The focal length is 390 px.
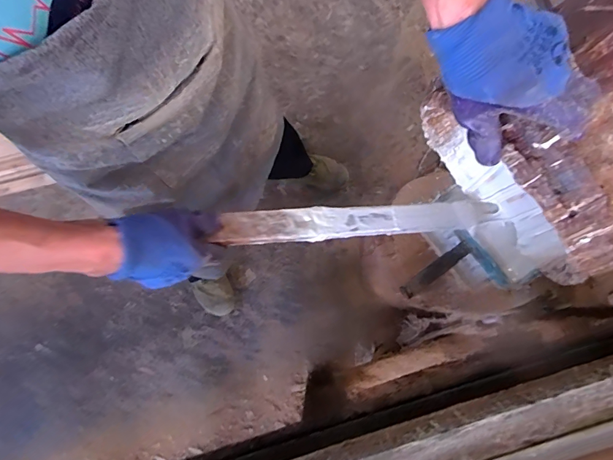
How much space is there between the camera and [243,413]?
1.17 metres

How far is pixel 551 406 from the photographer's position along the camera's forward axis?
333mm

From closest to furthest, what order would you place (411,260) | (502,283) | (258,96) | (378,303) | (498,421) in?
1. (498,421)
2. (502,283)
3. (258,96)
4. (411,260)
5. (378,303)

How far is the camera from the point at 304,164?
1211 millimetres

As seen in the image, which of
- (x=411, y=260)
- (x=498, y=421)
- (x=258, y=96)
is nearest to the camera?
(x=498, y=421)

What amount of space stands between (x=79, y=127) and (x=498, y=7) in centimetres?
39.8

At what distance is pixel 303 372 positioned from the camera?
1.19m

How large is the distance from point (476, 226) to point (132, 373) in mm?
1102

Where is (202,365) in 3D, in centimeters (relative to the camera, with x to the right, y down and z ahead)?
(-32.2, 41.9, 120.9)

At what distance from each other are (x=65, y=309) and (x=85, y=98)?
122.0cm

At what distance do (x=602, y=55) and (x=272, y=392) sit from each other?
1117 millimetres

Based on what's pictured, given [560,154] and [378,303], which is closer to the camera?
[560,154]

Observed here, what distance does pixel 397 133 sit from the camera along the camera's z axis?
1327 mm

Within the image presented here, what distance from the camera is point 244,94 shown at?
65.3 centimetres

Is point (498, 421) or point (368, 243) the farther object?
point (368, 243)

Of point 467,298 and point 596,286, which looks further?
point 596,286

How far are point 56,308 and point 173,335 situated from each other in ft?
1.35

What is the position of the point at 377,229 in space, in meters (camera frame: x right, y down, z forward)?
(0.100, 0.000, 0.546)

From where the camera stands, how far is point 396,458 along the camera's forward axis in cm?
32.2

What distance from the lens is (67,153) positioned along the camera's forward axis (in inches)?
17.81

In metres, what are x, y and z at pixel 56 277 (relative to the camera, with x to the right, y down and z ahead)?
(-0.824, 0.157, 1.287)

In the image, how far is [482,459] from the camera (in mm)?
326

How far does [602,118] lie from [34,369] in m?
1.56
